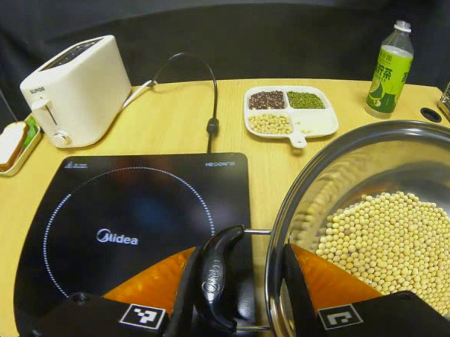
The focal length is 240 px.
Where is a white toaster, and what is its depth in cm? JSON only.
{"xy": [77, 88], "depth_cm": 29.7}
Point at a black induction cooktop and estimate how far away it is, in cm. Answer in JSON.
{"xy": [131, 208], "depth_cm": 22.6}
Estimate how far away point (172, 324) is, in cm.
6.2
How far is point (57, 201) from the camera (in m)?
0.223
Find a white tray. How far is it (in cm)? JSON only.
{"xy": [314, 122], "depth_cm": 38.3}
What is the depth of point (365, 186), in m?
0.219
